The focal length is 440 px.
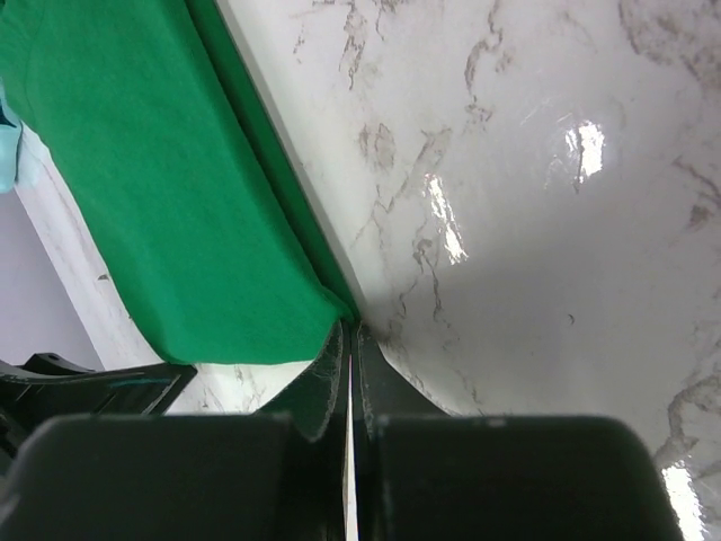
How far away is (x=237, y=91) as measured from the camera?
144mm

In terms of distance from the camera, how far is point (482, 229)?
10.3 centimetres

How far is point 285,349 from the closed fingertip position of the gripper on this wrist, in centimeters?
4.6

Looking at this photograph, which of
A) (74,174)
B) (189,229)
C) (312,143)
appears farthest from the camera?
(74,174)

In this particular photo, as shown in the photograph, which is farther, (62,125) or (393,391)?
(62,125)

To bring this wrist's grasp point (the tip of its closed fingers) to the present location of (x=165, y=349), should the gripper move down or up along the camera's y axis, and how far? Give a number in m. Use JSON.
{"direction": "down", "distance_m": 0.032}

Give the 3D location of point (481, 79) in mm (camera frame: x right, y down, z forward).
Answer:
(25, -39, 90)

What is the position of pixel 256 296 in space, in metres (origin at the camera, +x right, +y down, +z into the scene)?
(-0.042, 0.010, 0.179)

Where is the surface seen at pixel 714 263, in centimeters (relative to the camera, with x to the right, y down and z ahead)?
(6.0, -0.1, 7.3)

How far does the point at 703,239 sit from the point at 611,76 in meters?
0.032

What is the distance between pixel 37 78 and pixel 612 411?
317 millimetres

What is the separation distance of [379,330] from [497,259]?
0.054 m

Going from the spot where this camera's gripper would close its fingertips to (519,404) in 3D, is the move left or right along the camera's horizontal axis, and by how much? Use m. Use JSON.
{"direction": "right", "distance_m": 0.044}

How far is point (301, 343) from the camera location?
17.2cm

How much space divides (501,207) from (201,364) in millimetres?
256

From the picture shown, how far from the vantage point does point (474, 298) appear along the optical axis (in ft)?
0.368

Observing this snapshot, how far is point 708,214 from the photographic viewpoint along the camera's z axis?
0.235ft

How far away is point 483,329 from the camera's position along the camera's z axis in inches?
4.49

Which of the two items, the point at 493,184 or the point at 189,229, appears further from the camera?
the point at 189,229

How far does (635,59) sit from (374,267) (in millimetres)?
83

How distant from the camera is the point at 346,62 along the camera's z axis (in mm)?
113

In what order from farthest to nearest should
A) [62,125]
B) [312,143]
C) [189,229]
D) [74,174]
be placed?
[74,174]
[62,125]
[189,229]
[312,143]

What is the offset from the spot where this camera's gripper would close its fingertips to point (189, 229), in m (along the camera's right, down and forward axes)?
(-0.073, -0.039, 0.047)

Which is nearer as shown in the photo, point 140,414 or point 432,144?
point 432,144

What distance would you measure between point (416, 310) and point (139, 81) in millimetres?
142

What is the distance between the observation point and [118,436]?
0.033 meters

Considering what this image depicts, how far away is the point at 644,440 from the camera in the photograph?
3.71 inches
